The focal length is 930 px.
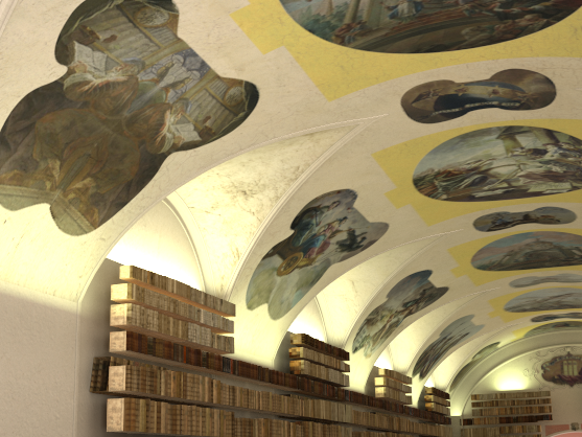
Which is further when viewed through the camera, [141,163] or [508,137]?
[508,137]

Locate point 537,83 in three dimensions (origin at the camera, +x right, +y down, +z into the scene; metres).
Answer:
(3.77, -2.07, 14.08)

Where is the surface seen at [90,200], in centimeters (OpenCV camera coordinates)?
(-268, -24, 1262)

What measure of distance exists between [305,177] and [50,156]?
5.65m

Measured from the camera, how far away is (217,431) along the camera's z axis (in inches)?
625

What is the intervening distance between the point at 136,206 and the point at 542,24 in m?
6.19

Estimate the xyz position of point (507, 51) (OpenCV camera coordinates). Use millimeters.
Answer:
(3070, -2364, 13095)

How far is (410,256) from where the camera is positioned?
23069mm

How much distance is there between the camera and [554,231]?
23029mm

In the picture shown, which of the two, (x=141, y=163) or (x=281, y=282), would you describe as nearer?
(x=141, y=163)

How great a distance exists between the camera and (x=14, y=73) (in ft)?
33.6

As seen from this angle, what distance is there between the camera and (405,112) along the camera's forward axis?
15.1 metres

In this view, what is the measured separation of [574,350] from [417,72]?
28.8 meters

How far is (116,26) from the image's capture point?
10.6 meters

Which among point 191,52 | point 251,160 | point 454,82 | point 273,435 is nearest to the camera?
point 191,52

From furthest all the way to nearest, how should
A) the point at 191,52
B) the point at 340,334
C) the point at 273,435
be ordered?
the point at 340,334
the point at 273,435
the point at 191,52

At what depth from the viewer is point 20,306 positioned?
11929 millimetres

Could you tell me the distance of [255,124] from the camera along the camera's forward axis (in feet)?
45.5

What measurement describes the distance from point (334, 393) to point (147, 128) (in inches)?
474

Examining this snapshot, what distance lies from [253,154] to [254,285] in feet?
11.9

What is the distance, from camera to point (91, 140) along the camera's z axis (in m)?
11.9

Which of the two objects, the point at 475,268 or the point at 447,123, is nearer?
the point at 447,123

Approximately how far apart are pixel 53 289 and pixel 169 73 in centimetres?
334
